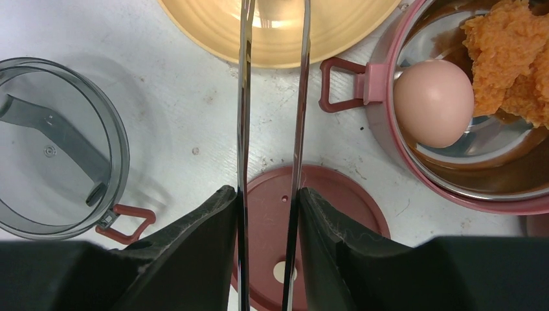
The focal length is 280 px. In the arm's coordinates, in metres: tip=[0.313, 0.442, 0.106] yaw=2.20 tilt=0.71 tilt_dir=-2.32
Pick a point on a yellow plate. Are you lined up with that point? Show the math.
Yellow plate: at (346, 19)
Where the gripper would land if lowered straight down: (285, 157)
Offset right in the image ≈ 0.044 m
Offset up in the image ≈ 0.104 m
Image right, in the arm's axes = (cos(yaw), sin(yaw)) = (cos(2.20), sin(2.20)) = (-0.589, 0.808)
Image up, in the arm's axes = (-sin(yaw), cos(yaw)) = (-0.808, -0.589)
Move = offset right · image right + offset up · image up = 0.044 · (-0.589, 0.808) + 0.104 · (-0.808, -0.589) = (-0.110, -0.026) m
Goal = tip + move = (0.313, 0.442) + (-0.110, -0.026) = (0.203, 0.416) m
Length of the move = √((-0.110)² + (-0.026)²) = 0.113 m
Lined up (within 0.02 m)? 0.113 ≥ 0.02, so no
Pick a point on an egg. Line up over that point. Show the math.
Egg: at (433, 95)
Where the gripper would land if lowered straight down: (285, 157)
Offset right in the image ≈ 0.096 m
Offset up in the image ≈ 0.050 m
Image right, in the arm's axes = (cos(yaw), sin(yaw)) = (cos(2.20), sin(2.20)) = (-0.589, 0.808)
Image up, in the arm's axes = (-sin(yaw), cos(yaw)) = (-0.808, -0.589)
Move = offset right · image right + offset up · image up = 0.096 · (-0.589, 0.808) + 0.050 · (-0.808, -0.589) = (-0.097, 0.048) m
Goal = tip + move = (0.313, 0.442) + (-0.097, 0.048) = (0.216, 0.490) m
Length of the move = √((-0.097)² + 0.048²) = 0.108 m
Lined up before the move (within 0.02 m)? 0.108 ≥ 0.02, so no
